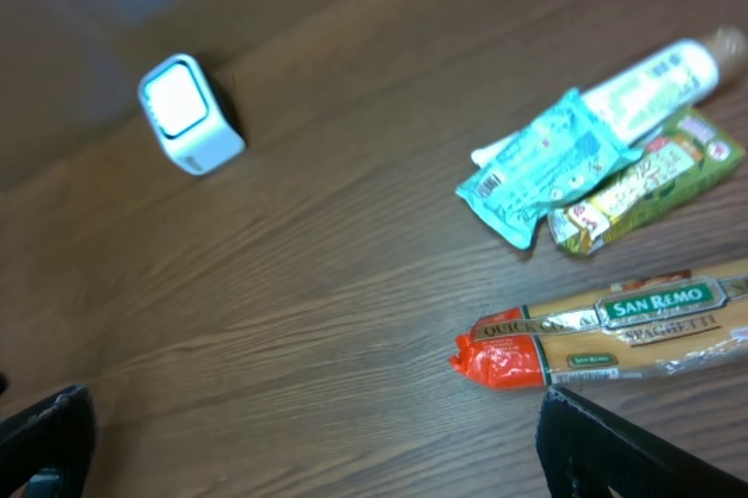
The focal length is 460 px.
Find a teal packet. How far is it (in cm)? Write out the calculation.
Location: (566, 150)
Opposite edges: (517, 133), (573, 201)
Apparent size = sqrt((573 - 517)^2 + (201 - 133)^2) = 88 px
Physical size: about 7.5 cm
Depth = focal length * physical size / apparent size = 460 * 7.5 / 88 = 39.2 cm
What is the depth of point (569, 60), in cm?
44.2
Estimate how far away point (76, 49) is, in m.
0.592
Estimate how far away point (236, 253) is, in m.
0.561
